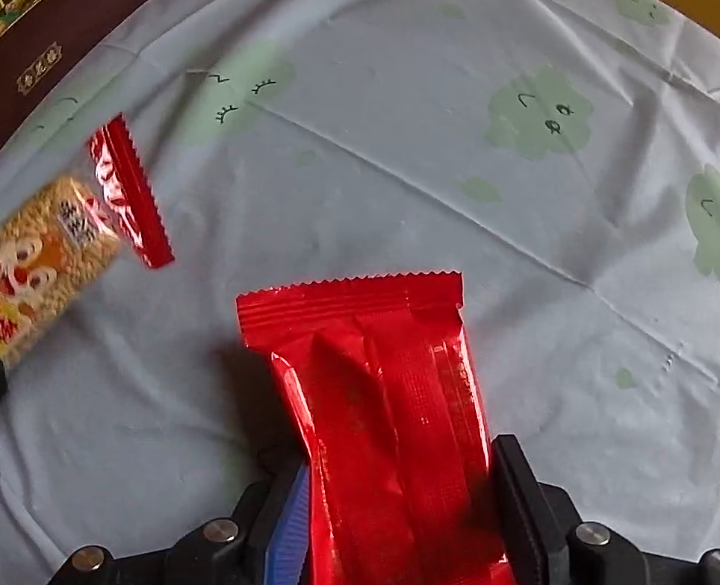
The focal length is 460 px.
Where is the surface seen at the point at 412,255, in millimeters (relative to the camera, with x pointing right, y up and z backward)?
(17, 12, -145)

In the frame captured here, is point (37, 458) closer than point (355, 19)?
Yes

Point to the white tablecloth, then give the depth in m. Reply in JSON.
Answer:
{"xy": [567, 220], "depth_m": 0.151}

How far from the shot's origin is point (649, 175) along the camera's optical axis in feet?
0.530

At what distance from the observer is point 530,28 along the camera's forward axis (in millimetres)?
197

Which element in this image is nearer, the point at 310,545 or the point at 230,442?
the point at 310,545

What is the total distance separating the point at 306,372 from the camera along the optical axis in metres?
0.111

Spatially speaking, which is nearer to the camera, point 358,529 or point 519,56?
point 358,529

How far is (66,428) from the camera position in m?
0.120

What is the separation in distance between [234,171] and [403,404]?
0.105 m

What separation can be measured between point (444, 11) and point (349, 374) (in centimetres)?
19.6

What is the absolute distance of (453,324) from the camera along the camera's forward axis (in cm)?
11.7

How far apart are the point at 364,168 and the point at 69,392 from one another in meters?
0.127

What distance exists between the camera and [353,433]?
10.5 centimetres

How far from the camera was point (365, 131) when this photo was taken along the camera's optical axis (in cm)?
16.8

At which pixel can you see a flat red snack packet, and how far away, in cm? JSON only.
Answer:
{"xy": [402, 450], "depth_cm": 10.3}

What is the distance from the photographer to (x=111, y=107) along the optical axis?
0.611 feet

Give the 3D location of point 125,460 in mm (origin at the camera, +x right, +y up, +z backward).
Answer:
(-71, -48, -117)

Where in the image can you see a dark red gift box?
(5, 101)

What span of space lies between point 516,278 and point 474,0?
16.7 centimetres
